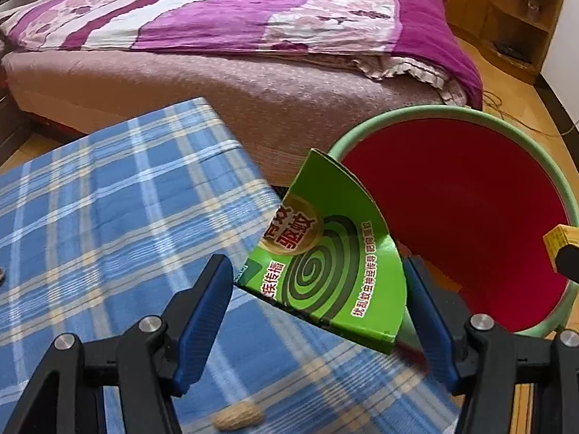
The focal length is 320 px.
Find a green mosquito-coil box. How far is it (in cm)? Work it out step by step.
Position in the image: (329, 266)
Opposite edges: (310, 322), (374, 201)
Size in pixels = √((374 - 310)² + (322 - 201)²) = 137 px
Real size ≈ 5.0 cm
Depth = focal length · real size / size in pixels = 320 · 5.0 / 137 = 11.7 cm
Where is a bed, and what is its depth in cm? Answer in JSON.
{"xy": [230, 32], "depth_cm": 69.6}
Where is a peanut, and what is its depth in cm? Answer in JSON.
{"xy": [238, 417], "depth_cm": 13.1}
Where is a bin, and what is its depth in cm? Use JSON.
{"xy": [428, 112], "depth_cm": 30.9}
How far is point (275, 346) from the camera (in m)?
0.172
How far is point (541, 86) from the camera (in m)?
1.770
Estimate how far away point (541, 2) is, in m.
1.650
